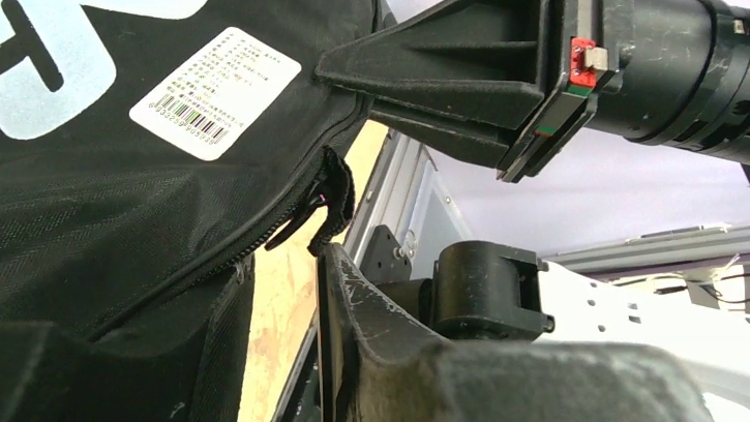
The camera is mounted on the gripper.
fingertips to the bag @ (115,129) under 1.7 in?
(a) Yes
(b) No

(b) No

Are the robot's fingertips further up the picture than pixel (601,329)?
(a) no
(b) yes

(b) yes

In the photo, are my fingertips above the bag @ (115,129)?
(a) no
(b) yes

(a) no

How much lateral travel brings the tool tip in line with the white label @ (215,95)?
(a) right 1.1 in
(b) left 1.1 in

(b) left 1.1 in

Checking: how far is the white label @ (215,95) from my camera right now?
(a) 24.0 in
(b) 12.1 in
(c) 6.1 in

(c) 6.1 in

